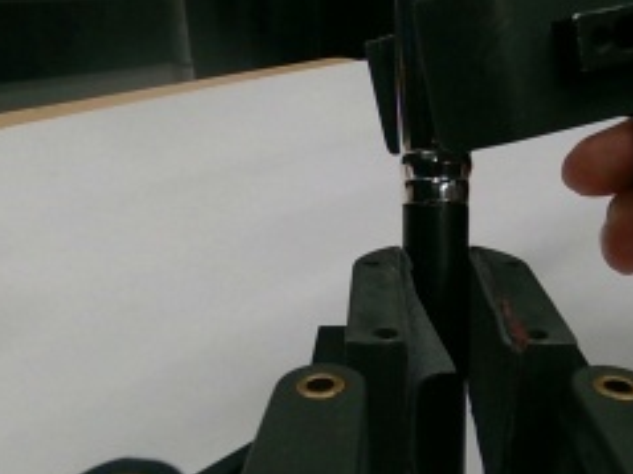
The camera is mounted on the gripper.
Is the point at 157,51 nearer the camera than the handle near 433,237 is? no
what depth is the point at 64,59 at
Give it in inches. 64.7
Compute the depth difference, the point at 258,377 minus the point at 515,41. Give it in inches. 5.0
